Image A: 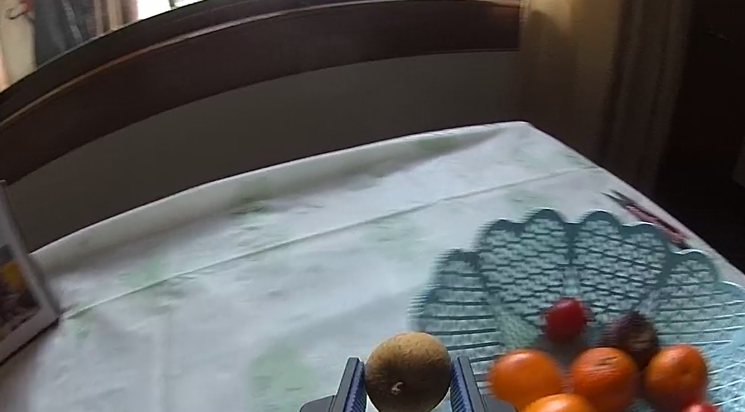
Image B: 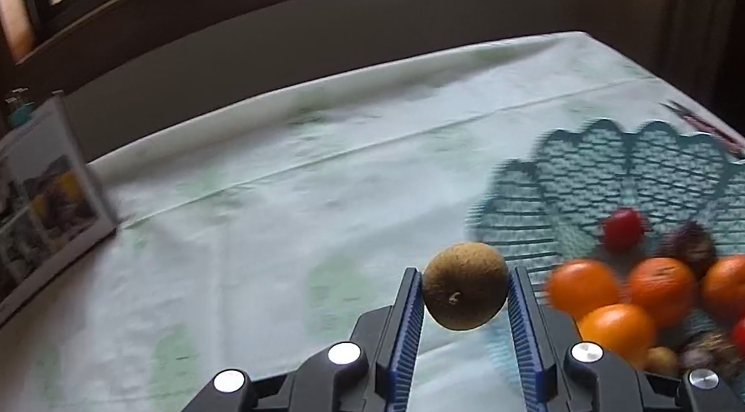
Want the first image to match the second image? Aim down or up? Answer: down
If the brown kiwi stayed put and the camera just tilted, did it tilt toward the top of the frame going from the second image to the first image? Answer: yes
